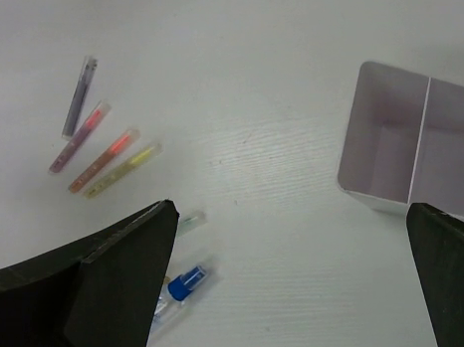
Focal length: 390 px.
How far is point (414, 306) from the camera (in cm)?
34.7
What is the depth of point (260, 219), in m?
0.410
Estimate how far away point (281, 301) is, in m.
0.384
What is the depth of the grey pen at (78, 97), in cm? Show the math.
Real size ≈ 11.6 cm
Edge pixels: (65, 137), (92, 57)
Size in the image = sqrt((92 - 65)^2 + (137 - 57)^2) = 84 px
Depth = focal length * real size / size in the image = 390 * 11.6 / 84 = 53.9 cm
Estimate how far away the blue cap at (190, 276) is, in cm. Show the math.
Real size ≈ 4.2 cm
Edge pixels: (172, 296), (201, 266)
Size in the image = sqrt((201 - 172)^2 + (296 - 266)^2) = 42 px
Depth = focal length * real size / size in the image = 390 * 4.2 / 42 = 39.0 cm
